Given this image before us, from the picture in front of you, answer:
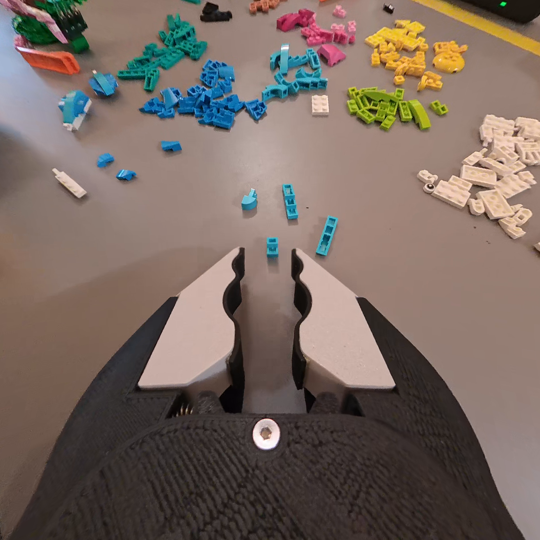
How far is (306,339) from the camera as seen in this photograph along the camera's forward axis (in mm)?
77

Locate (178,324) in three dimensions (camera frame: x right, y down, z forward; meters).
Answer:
(-0.032, 0.019, 0.082)

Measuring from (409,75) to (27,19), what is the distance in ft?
1.48

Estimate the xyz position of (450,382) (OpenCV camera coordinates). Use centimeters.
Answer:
(10.5, 6.6, 13.7)

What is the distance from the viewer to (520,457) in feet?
0.40

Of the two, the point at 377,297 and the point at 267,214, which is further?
the point at 267,214

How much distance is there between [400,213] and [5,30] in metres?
0.53

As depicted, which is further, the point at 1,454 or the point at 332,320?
the point at 1,454

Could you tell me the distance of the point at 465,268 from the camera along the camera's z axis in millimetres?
165

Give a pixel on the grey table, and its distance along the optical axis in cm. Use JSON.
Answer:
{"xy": [382, 295], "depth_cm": 15.8}

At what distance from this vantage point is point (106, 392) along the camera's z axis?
6.2 cm

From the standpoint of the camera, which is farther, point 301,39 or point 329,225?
point 301,39

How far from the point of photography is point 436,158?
205 millimetres

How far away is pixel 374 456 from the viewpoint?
47mm

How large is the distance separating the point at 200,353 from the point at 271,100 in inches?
10.27

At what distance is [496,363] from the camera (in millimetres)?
140

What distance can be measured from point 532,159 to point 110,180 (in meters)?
0.35

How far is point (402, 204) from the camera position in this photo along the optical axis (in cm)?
18.7
